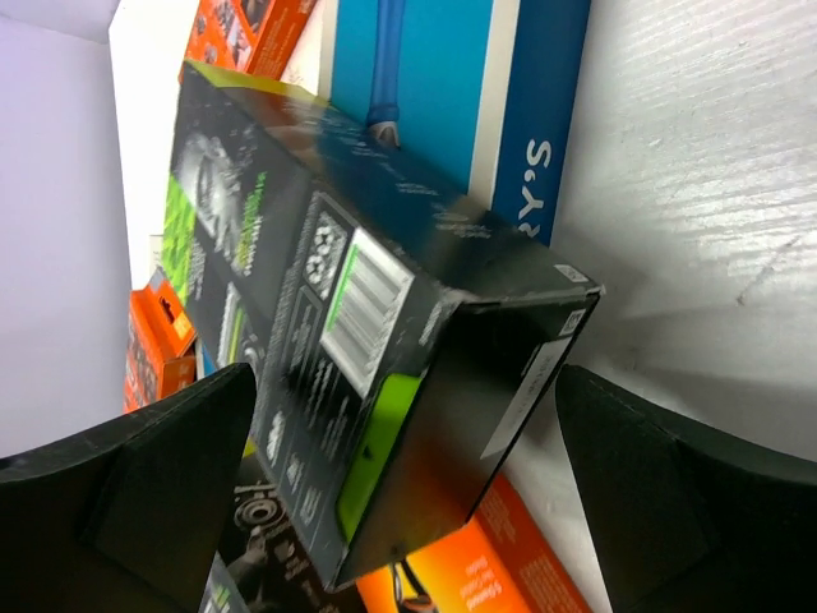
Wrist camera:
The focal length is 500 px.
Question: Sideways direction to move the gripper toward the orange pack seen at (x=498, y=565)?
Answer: Right

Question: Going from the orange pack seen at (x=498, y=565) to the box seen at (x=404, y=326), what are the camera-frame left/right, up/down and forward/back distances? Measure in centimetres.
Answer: Left: 3.2 cm, up: 8.5 cm, back: 6.8 cm

